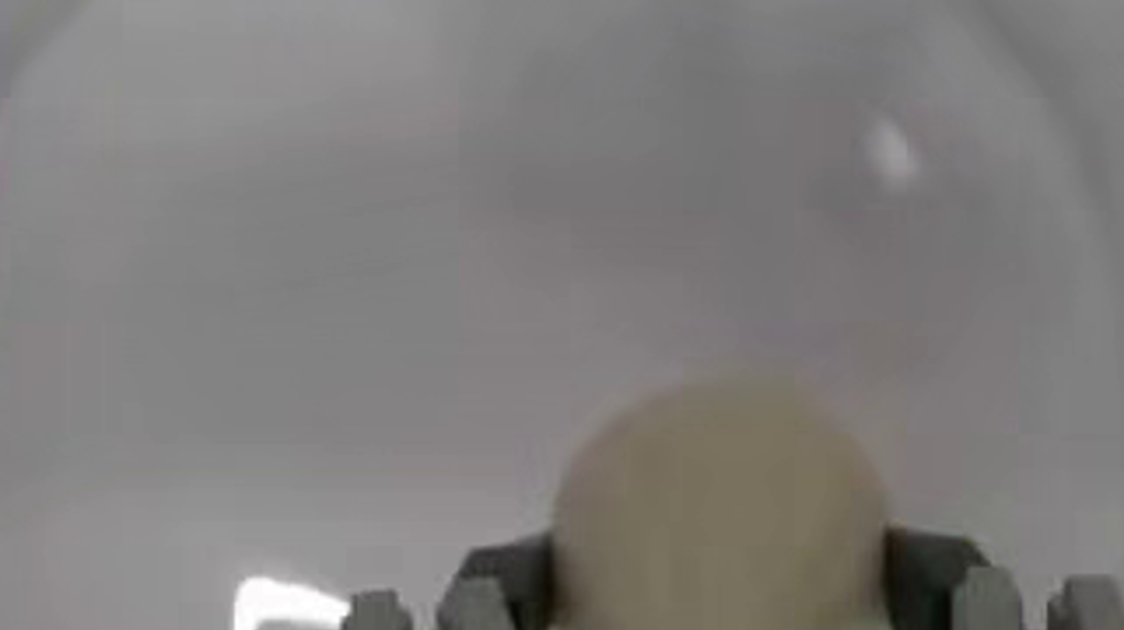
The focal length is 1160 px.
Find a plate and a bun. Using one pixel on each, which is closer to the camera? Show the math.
Plate: at (190, 355), depth ≈ 30.3 cm
Bun: at (719, 519), depth ≈ 22.7 cm
Comparison: 22.7 < 30.3
Answer: bun
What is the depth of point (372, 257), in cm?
31.3
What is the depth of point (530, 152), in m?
0.318
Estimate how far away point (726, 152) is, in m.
0.324
